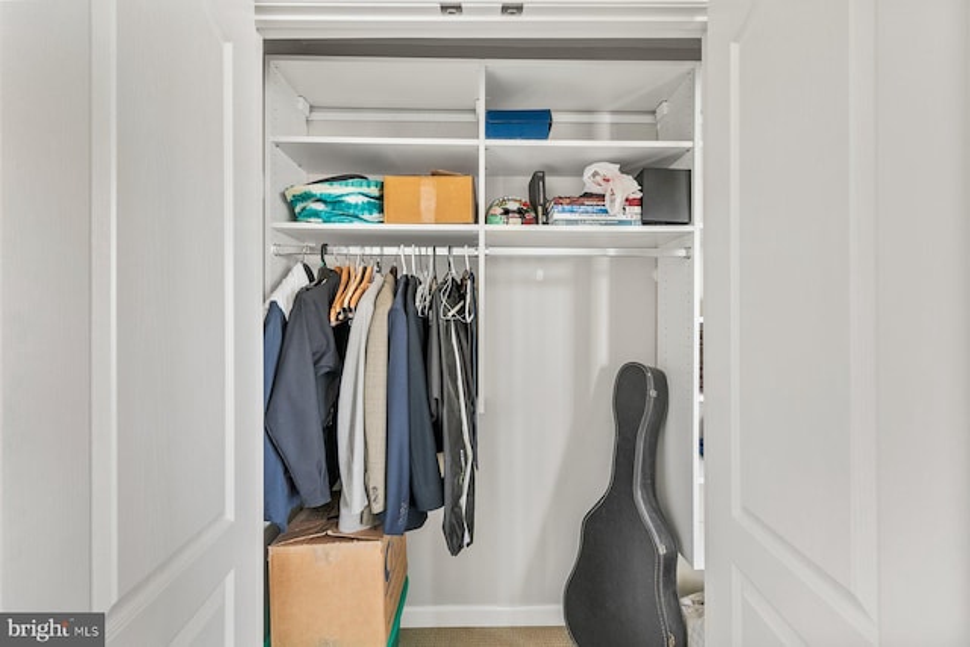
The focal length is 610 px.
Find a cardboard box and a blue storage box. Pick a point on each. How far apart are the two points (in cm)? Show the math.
Cardboard box: pixel (429, 199), depth ≈ 206.9 cm
Blue storage box: pixel (517, 125), depth ≈ 214.8 cm
Offset across the image ≈ 41.2 cm
Depth offset = 214.8 − 206.9 = 7.9 cm
Total distance = √(offset across the image² + depth offset²) = √(41.2² + 7.9²) = 42.0 cm
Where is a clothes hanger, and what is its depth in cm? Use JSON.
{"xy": [340, 293], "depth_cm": 205.7}
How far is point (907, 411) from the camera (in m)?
0.879
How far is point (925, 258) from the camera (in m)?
0.855
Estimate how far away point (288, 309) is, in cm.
196.8
